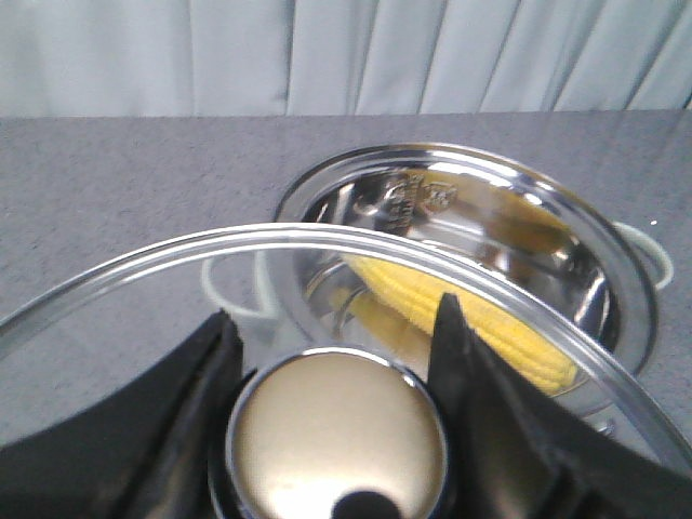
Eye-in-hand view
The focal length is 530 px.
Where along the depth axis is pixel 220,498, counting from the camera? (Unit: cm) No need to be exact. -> 9
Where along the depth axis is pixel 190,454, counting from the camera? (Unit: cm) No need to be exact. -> 9
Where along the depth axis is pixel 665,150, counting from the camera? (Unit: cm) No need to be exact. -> 76
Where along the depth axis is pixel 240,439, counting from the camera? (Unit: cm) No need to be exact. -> 9
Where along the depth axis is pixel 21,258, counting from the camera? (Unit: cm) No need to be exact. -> 45
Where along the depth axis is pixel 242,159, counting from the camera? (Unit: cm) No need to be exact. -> 61
